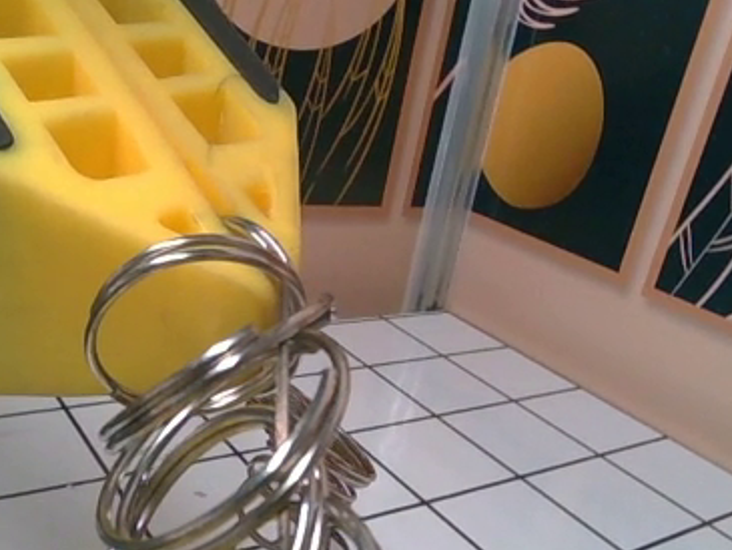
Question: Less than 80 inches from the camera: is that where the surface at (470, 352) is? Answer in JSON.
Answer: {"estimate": true}

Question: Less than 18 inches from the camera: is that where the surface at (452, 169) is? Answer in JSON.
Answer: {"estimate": false}

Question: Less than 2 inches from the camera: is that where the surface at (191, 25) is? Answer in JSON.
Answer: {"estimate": false}

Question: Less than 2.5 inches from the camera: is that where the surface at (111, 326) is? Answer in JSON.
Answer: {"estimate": false}

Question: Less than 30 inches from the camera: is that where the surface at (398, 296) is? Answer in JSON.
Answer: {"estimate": false}

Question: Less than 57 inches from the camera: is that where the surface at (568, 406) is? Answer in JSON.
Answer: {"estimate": true}

